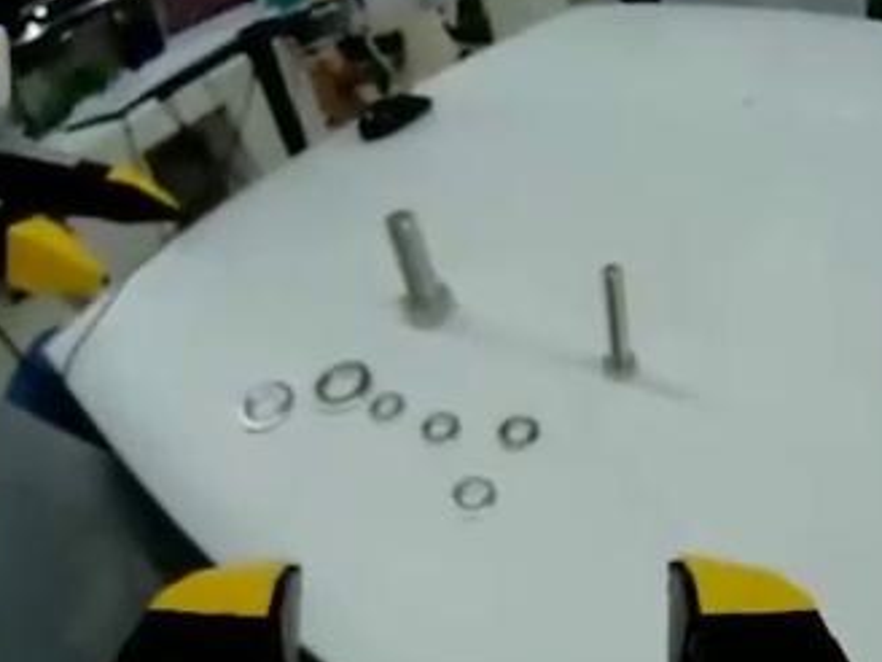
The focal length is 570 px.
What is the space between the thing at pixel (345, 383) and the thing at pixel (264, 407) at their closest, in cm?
1.3 cm
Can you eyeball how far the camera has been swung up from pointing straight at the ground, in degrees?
52 deg
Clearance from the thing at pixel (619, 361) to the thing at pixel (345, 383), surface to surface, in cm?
13.0 cm
